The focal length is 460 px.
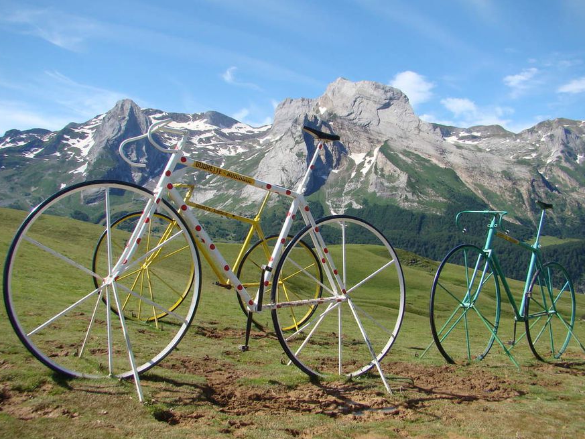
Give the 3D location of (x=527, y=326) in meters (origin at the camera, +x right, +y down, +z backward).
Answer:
(5.87, 2.69, -11.48)

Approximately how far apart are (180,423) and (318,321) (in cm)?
337

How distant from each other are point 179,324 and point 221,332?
105 cm

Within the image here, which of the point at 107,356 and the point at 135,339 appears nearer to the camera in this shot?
the point at 107,356

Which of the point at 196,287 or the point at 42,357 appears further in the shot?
the point at 196,287

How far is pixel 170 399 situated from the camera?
5.92 metres

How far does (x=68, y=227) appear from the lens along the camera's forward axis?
1737 inches

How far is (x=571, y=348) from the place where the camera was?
15006mm

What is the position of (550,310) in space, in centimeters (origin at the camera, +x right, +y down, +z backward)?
(723, 256, -1286)

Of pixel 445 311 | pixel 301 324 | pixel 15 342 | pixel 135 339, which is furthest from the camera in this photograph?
pixel 445 311

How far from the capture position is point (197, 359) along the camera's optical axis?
8.10 metres

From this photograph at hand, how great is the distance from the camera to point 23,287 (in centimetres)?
1280

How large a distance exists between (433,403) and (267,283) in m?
3.28

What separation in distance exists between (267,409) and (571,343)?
1522 cm

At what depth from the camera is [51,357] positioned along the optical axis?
22.2 feet

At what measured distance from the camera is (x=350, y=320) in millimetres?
22338

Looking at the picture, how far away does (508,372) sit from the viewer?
1010cm

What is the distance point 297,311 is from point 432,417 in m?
8.28

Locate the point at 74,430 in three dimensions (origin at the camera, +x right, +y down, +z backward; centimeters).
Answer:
(-220, 213, -457)

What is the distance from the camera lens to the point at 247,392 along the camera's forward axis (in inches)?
266

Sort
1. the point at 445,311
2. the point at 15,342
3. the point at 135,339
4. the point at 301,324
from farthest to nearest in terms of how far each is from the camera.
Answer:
the point at 445,311, the point at 301,324, the point at 135,339, the point at 15,342

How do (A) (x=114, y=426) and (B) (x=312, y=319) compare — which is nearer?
(A) (x=114, y=426)

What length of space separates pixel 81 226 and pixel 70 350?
42794 millimetres
